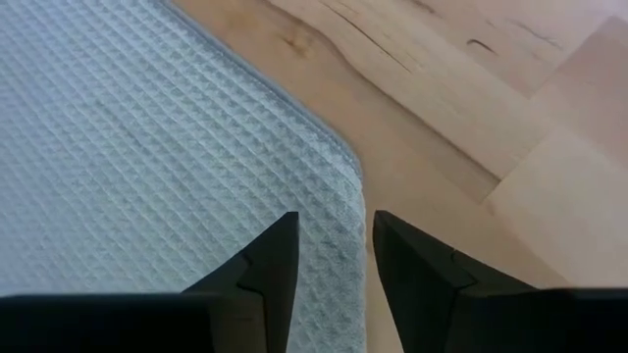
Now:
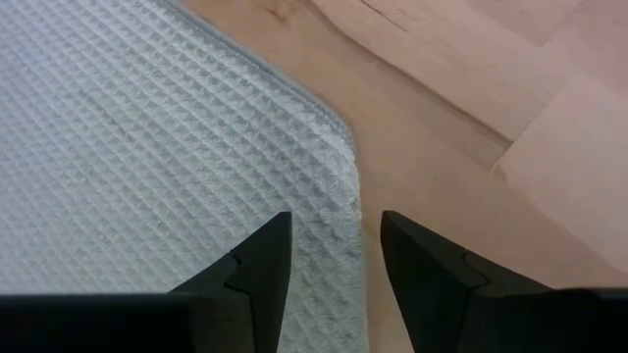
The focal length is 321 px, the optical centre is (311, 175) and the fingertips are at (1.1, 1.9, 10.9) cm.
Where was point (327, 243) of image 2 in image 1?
[334, 262]
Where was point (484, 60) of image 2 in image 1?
[479, 105]
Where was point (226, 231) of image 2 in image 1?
[238, 247]
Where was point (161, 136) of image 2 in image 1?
[177, 152]
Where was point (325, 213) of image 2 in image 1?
[333, 235]
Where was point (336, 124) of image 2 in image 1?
[347, 154]
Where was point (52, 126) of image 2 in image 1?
[66, 134]
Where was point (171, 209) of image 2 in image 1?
[184, 222]
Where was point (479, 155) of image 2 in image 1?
[471, 190]
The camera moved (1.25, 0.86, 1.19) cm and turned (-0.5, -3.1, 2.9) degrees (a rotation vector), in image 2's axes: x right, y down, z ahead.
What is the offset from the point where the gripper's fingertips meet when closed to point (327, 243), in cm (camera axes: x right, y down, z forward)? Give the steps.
In image 1: (334, 262)
Lens distortion: small
Corrected for the turn = (334, 262) rotated by (0.5, 3.1, -2.9) degrees = (356, 258)
Shift in x = 356 - 327 = 29 px
Pixels from centre = 356 - 311 = 45 px
Depth = (focal length * move right - pixels from centre * move ahead) / shift = (321 * 1.25 - 45 * 1.19) / 29 = (401.25 - 53.55) / 29 = 347.7 / 29 = 12.0 cm
Right of the camera = (x - centre x) * depth / focal length = (327 - 311) * 12.0 / 321 = 0.6 cm
Down from the camera = (y - centre y) * depth / focal length = (243 - 175) * 12.0 / 321 = 2.5 cm
From the fingertips = (right, down, depth) - fingertips = (0.6, 2.5, 12.0) - (1.1, 1.9, 10.9) = (-0.5, 0.6, 1.1) cm
If I closed now, would that point be between the fingertips? maybe
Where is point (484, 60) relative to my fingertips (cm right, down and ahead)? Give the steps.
In image 1: (479, 105)
Lens distortion: small
Corrected for the turn = (479, 105) rotated by (0.5, 3.1, -2.9) degrees = (498, 91)
Shift in y = 91 - 60 = 31 px
Pixels from centre = 91 - 175 = -84 px
Depth = (focal length * move down - pixels from centre * move ahead) / shift = (321 * 0.86 - (-84) * 1.19) / 31 = (276.06 - (-99.96)) / 31 = 376.02 / 31 = 12.1 cm
Right of the camera = (x - centre x) * depth / focal length = (484 - 311) * 12.1 / 321 = 6.5 cm
Down from the camera = (y - centre y) * depth / focal length = (60 - 175) * 12.1 / 321 = -4.3 cm
From the fingertips = (right, down, depth) - fingertips = (6.5, -4.3, 12.1) - (1.1, 1.9, 10.9) = (5.4, -6.2, 1.2) cm
If I closed now, would that point be between the fingertips? no
